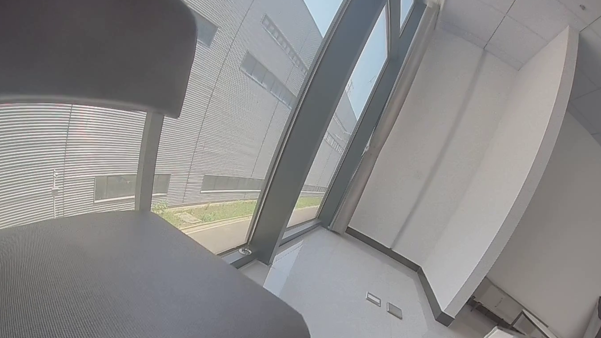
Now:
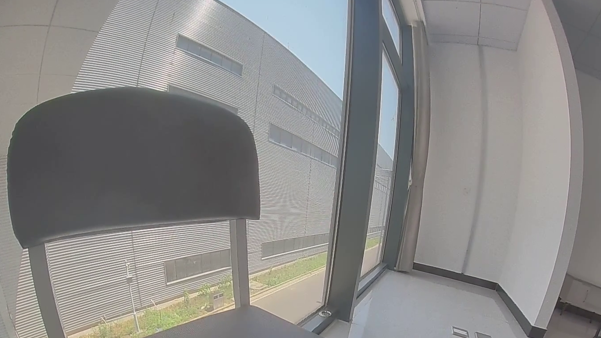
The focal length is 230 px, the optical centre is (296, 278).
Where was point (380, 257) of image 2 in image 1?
[317, 212]
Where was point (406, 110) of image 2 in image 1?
[385, 80]
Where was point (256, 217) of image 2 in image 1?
[174, 114]
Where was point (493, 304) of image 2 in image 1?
[411, 283]
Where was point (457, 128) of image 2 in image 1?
[429, 115]
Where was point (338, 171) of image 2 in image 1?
[292, 113]
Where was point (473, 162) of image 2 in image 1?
[432, 151]
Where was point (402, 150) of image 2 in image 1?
[368, 116]
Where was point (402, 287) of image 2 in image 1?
[331, 246]
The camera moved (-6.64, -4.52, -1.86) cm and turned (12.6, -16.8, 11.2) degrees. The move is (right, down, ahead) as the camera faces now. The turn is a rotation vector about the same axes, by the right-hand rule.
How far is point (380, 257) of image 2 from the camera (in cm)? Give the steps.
Match in image 1: (317, 212)
Lens distortion: small
With the camera's turn undone = (317, 212) rotated by (-12.6, 16.8, -11.2) degrees = (377, 252)
Disparity in y = 252 - 257 = -5 px, too small to triangulate
Estimated depth ≈ 251.2 cm
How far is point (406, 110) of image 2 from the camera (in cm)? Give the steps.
Match in image 1: (385, 80)
Lens distortion: too large to triangulate
Estimated depth ≈ 198.5 cm
